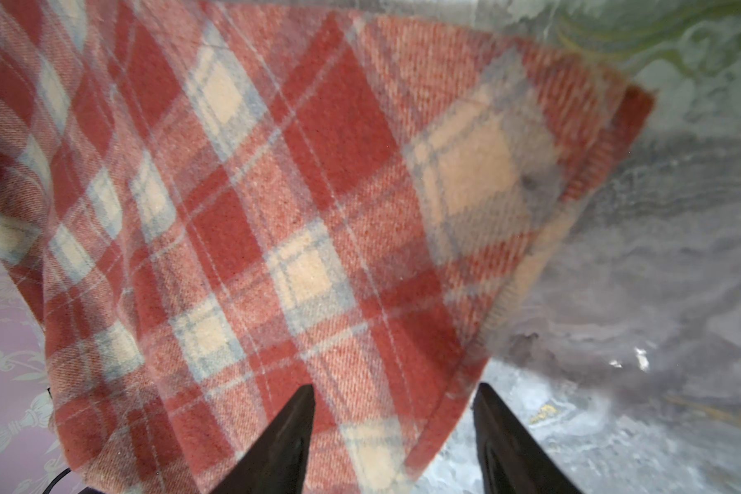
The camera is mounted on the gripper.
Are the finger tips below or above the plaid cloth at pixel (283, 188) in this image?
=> Below
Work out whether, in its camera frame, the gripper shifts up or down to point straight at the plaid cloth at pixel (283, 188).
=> Up
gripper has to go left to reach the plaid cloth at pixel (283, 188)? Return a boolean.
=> True
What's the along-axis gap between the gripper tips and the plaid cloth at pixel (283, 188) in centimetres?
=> 6.0 centimeters
